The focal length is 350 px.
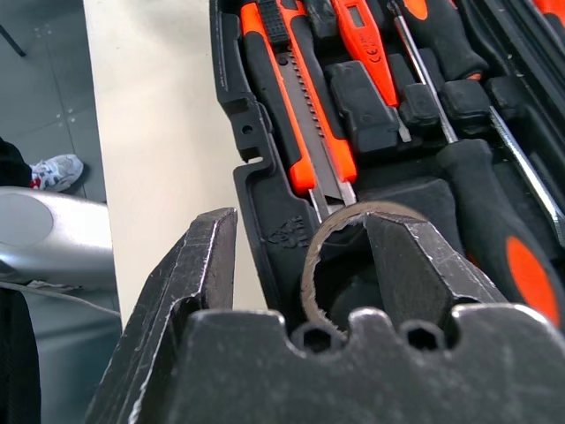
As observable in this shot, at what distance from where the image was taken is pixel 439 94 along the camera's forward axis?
0.546 feet

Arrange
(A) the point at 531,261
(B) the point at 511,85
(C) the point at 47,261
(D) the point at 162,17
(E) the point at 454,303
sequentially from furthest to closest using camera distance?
(C) the point at 47,261
(D) the point at 162,17
(B) the point at 511,85
(A) the point at 531,261
(E) the point at 454,303

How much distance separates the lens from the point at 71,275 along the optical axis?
1.137ft

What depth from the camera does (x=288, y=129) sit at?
159mm

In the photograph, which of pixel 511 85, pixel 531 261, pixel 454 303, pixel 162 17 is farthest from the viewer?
pixel 162 17

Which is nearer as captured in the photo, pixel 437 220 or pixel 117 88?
pixel 437 220

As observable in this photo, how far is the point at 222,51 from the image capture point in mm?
176

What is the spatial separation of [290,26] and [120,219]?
0.14m

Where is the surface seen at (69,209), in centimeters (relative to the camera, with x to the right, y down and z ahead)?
(-20.6, 0.1, 34.3)

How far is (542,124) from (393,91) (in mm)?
67

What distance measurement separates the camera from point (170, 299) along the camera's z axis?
0.06m

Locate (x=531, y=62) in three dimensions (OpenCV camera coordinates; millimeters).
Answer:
(120, -69, 162)

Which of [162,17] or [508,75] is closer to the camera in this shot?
[508,75]

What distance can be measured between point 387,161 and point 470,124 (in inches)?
1.67

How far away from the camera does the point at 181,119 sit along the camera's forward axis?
0.19 m

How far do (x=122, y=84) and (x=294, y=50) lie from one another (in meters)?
0.10

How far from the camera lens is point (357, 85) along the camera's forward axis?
0.17 metres

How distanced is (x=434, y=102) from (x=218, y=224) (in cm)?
12.2

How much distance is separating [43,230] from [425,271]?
357 millimetres

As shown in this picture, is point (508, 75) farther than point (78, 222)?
No

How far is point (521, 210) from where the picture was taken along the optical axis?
142 millimetres

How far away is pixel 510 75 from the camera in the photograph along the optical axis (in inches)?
6.54

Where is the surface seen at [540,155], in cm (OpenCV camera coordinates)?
(11.8, -2.3, 15.3)
